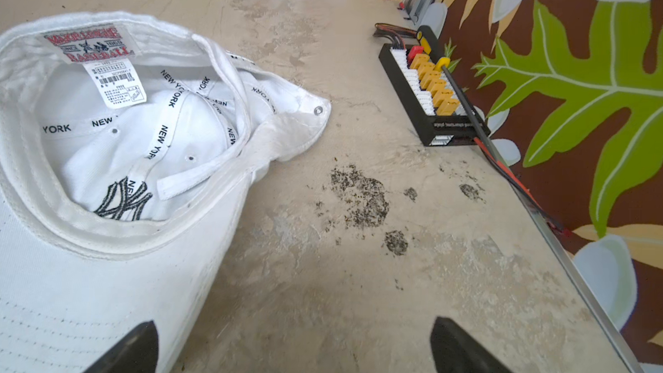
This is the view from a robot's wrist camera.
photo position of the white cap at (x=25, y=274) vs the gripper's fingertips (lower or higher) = higher
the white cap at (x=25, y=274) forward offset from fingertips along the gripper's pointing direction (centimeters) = 5.9
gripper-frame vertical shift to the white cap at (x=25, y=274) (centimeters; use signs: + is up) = -3.2
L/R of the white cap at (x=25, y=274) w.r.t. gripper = left
